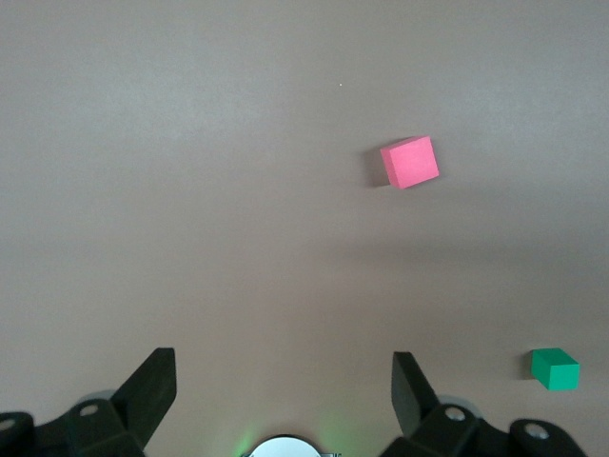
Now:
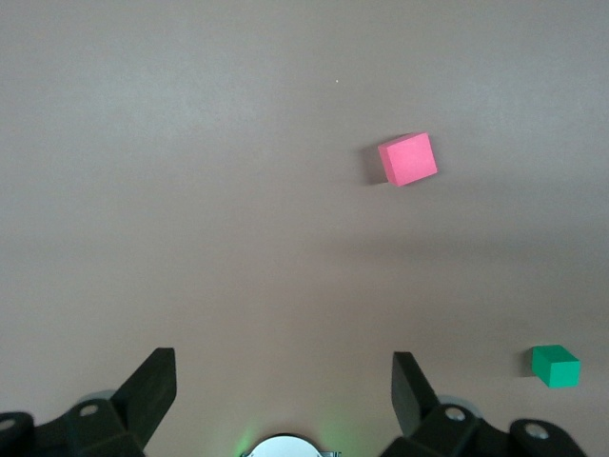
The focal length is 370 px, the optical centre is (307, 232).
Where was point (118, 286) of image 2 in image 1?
[121, 285]
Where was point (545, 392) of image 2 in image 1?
[545, 394]
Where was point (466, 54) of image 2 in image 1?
[468, 60]
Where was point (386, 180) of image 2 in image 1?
[388, 183]
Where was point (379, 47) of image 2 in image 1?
[382, 51]
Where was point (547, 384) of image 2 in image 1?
[546, 386]
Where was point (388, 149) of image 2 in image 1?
[391, 151]
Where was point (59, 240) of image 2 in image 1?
[63, 239]
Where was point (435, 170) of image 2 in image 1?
[437, 174]
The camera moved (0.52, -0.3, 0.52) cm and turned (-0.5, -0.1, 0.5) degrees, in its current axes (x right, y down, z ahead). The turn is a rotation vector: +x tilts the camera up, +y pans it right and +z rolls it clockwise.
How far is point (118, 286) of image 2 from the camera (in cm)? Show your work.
In image 1: (121, 285)
Lens distortion: small
Without the rotation = (121, 285) rotated by (0.5, 0.1, -0.5) degrees = (122, 283)
Parallax in x = 122 - 118 = 4 px, too small to triangulate
Depth ≈ 62.2 cm
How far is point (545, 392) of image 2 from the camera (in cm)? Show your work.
In image 1: (545, 394)
Lens distortion: small
Without the rotation = (545, 394) rotated by (0.5, 0.1, -0.5) degrees = (546, 388)
Parallax in y = 388 - 392 = -4 px, too small to triangulate
Depth ≈ 68.4 cm
